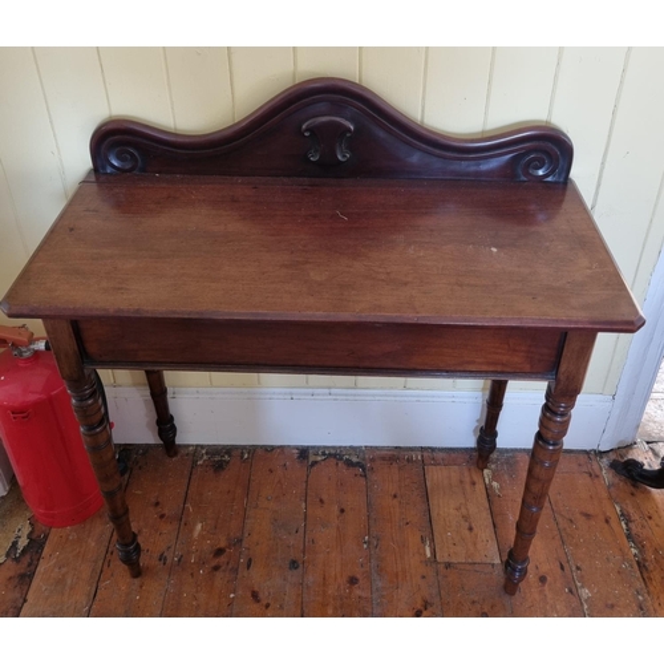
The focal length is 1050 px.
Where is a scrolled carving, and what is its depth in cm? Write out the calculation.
Pixel: (328, 140)
Edge pixels: (322, 116), (335, 164)
Span in pixels = √((335 − 322)² + (164 − 116)²) = 50 px
True span ≈ 9.4 cm
Depth = focal length × true span / span in pixels = 1050 × 9.4 / 50 = 197.4 cm
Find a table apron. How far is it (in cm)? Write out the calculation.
Pixel: (320, 345)
Edge pixels: (77, 337), (559, 353)
Span in pixels = √((559 − 77)² + (353 − 337)²) = 482 px
True span ≈ 81.7 cm
Depth = focal length × true span / span in pixels = 1050 × 81.7 / 482 = 178.0 cm
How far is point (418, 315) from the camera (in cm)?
169.1
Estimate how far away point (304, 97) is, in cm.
195.7
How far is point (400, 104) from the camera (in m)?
2.01
